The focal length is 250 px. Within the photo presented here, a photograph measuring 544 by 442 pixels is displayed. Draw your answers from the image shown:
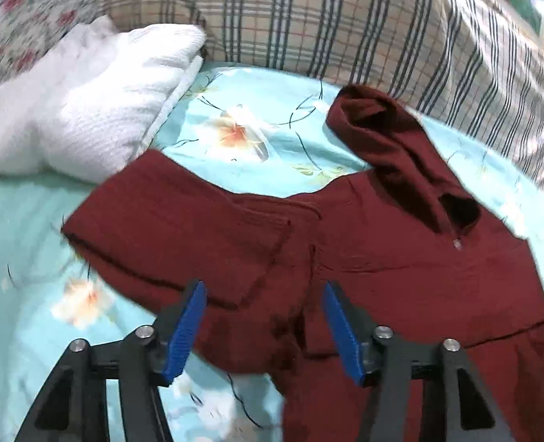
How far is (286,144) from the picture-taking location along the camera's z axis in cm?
29.4

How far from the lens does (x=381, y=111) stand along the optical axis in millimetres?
323

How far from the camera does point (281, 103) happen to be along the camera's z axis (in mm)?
340

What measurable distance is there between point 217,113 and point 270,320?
0.883ft

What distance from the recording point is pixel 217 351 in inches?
4.61

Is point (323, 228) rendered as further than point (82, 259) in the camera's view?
Yes

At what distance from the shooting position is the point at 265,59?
1.192 ft

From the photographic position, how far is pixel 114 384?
4.30 inches

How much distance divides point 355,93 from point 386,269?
0.28m

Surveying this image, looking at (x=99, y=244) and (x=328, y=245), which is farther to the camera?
(x=328, y=245)

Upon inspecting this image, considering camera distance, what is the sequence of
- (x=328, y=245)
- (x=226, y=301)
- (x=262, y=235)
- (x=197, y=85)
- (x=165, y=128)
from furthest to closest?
1. (x=197, y=85)
2. (x=165, y=128)
3. (x=328, y=245)
4. (x=262, y=235)
5. (x=226, y=301)

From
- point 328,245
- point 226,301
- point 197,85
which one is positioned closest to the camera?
point 226,301

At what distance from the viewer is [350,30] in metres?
0.31

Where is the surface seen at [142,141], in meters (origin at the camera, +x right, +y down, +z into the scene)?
(-0.150, -0.092, 0.246)

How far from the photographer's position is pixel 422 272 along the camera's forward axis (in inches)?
8.41

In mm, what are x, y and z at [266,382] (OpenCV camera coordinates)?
(-3, 108, 139)

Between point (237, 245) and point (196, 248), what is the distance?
31 millimetres

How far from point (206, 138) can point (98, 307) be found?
226 millimetres

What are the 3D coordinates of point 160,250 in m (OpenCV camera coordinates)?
(-0.082, 0.022, 0.167)

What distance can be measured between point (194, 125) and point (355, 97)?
0.25 m

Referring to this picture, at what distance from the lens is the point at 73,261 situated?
0.16 metres

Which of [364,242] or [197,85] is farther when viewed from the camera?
[197,85]

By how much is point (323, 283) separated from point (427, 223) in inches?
6.81
